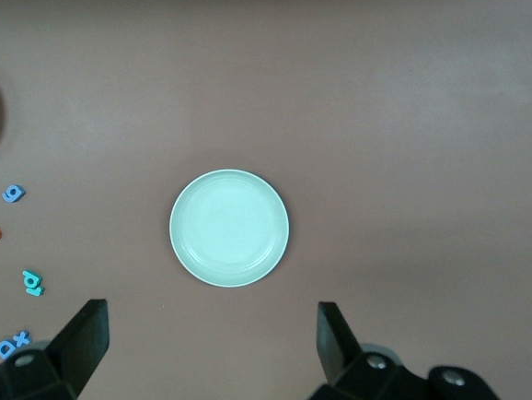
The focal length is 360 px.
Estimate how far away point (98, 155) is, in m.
0.616
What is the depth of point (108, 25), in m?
0.600
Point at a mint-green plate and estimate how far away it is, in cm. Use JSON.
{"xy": [228, 219], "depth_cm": 61.2}
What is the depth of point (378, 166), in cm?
60.3
